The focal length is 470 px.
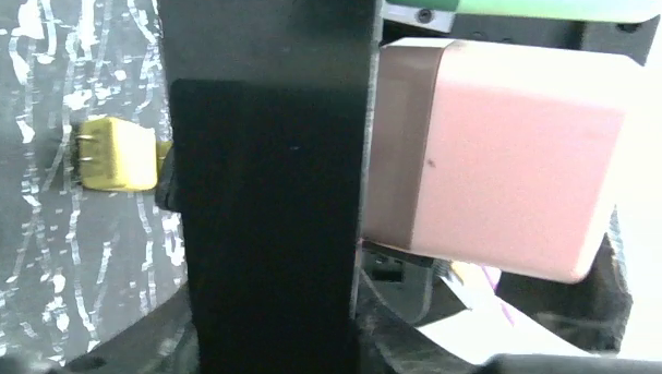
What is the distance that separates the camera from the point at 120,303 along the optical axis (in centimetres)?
29.6

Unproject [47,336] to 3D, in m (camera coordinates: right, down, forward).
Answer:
(-0.151, 0.080, 0.233)

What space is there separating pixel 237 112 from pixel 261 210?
0.68 inches

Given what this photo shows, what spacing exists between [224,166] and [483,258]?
2.42 inches

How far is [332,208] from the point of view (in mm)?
81

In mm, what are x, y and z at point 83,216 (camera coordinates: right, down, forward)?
(-149, 17, 270)

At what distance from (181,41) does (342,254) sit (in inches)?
1.71

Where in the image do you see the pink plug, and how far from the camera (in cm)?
(496, 157), 10.1 cm

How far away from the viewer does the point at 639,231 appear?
0.833m

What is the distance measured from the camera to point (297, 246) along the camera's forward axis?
83 mm

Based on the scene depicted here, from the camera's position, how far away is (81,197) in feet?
0.886

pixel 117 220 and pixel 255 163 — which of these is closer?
pixel 255 163

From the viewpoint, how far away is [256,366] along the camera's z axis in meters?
0.092

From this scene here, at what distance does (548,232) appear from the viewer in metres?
0.102

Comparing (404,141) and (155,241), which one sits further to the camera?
(155,241)

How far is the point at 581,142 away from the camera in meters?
0.097

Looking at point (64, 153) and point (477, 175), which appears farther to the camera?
point (64, 153)

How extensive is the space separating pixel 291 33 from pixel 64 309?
24.6 cm
